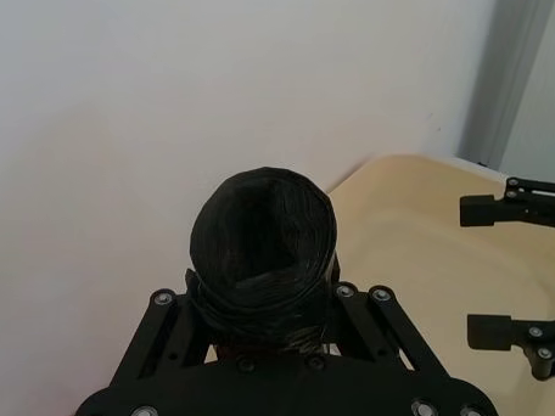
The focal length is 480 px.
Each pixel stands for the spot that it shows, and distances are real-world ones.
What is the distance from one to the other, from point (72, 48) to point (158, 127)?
0.071m

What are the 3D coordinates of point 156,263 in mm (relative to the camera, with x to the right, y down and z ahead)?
(-81, 37, 315)

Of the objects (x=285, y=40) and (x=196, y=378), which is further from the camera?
(x=285, y=40)

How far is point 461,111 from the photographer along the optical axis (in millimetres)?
705

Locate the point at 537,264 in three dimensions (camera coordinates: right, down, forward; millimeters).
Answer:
(254, 55, 477)

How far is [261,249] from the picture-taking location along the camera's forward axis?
0.149 meters

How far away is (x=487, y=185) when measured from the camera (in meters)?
0.471

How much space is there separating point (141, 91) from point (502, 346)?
0.694ft

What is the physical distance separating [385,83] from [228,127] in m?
0.223

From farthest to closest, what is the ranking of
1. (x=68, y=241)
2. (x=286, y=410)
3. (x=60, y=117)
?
(x=68, y=241)
(x=60, y=117)
(x=286, y=410)

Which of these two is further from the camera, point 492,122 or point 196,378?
point 492,122

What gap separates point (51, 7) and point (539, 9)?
632mm

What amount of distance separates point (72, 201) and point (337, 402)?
0.188 m

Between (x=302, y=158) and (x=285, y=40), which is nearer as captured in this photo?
(x=285, y=40)

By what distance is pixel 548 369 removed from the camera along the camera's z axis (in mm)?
191

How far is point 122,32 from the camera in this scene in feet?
0.753

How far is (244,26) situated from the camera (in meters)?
0.295

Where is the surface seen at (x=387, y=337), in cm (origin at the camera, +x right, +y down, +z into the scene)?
(3.2, 3.8, 14.2)

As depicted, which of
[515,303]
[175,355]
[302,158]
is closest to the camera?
[175,355]

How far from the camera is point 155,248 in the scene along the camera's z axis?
308 millimetres

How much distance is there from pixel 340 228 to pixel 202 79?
0.262 metres

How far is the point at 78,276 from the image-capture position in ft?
0.868

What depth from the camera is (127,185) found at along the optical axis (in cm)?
27.0
